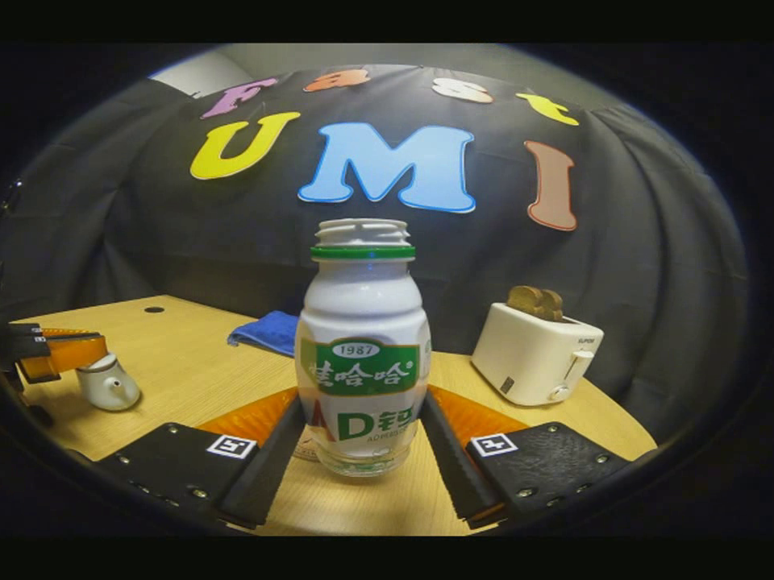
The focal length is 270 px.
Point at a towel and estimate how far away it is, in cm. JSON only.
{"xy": [268, 333], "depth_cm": 43.6}
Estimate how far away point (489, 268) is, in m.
0.463
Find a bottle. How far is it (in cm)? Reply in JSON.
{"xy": [361, 333], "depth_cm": 9.5}
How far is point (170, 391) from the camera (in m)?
0.248
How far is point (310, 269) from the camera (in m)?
0.540
